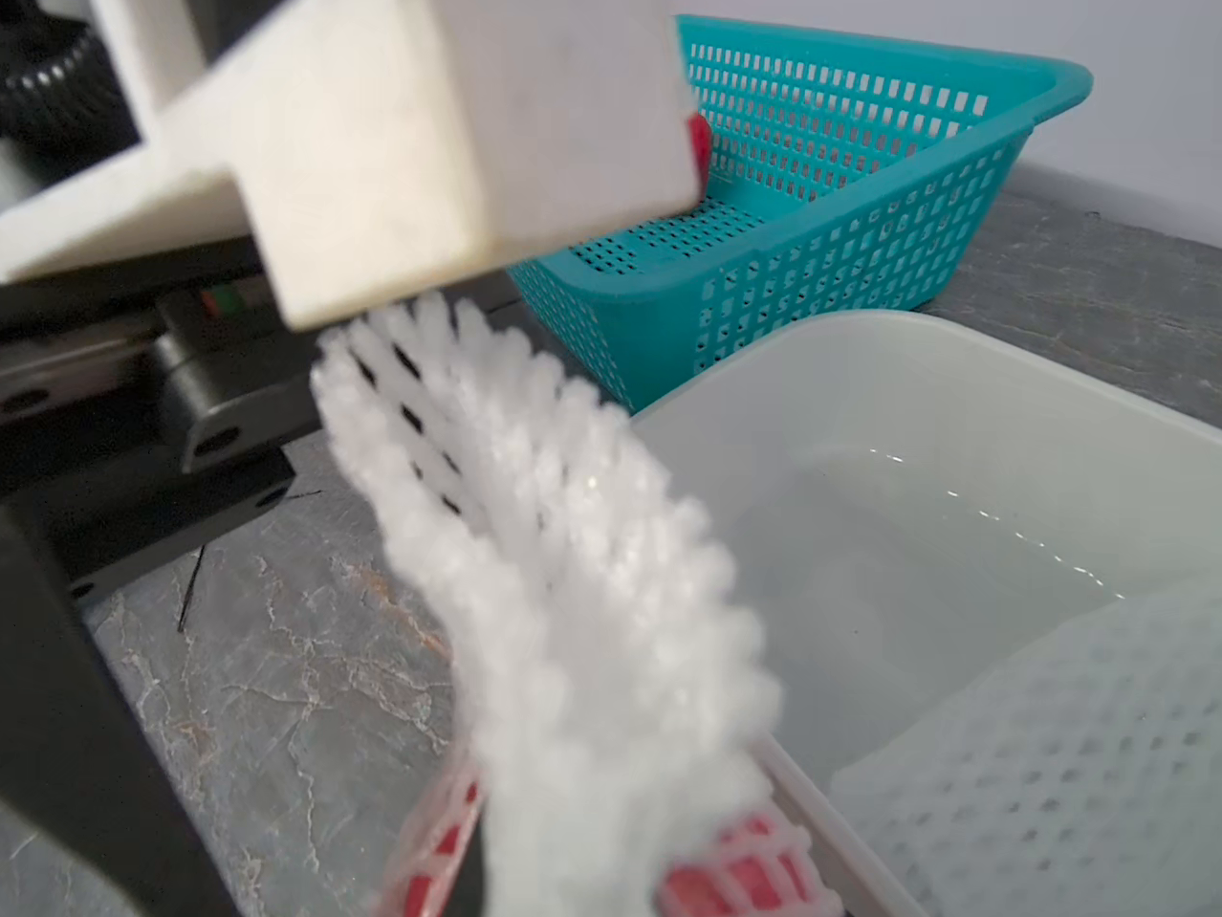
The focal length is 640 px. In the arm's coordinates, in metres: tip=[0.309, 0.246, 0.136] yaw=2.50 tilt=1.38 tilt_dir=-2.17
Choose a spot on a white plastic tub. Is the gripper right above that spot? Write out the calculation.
White plastic tub: pixel (942, 491)
Spot straight below the gripper: (545, 788)
Error right in the image ≈ 0.137 m
Error up in the image ≈ 0.142 m
Image right, in the arm's axes = (cos(yaw), sin(yaw)) = (cos(2.50), sin(2.50)) = (-0.801, 0.598)
Image up, in the arm's axes = (-sin(yaw), cos(yaw)) = (-0.598, -0.801)
Move = error right × image right + error up × image up = 0.137 × (-0.801, 0.598) + 0.142 × (-0.598, -0.801) = (-0.195, -0.032) m
Target = tip + move = (0.309, 0.246) + (-0.195, -0.032) = (0.114, 0.214) m
Distance to move = √((-0.195)² + (-0.032)²) = 0.198 m
Lined up (within 0.02 m)? 0.198 ≥ 0.02, so no
